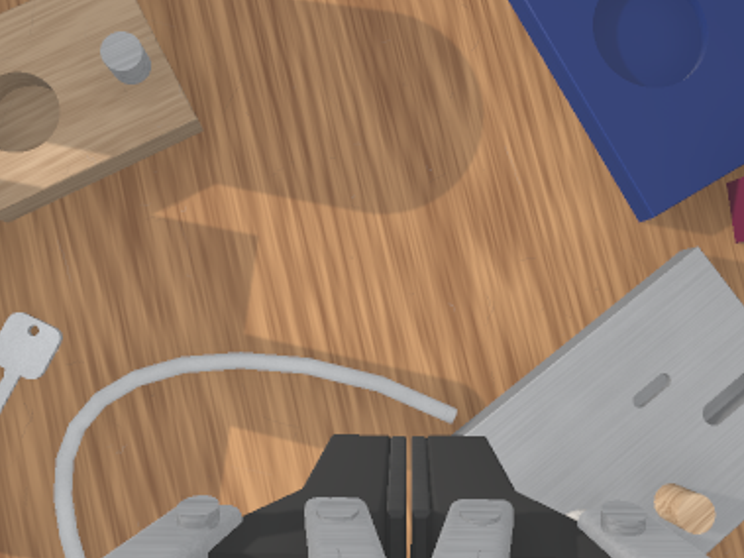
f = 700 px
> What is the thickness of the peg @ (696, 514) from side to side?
0.5in
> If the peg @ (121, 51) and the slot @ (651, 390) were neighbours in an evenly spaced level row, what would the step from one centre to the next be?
9.1in
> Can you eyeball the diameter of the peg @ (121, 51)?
0.6in
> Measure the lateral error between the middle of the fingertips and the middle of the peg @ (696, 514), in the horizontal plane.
4.9in
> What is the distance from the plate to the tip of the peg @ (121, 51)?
0.5in
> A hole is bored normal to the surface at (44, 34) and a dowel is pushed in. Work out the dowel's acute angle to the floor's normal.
0°
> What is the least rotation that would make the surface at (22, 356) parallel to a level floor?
0°
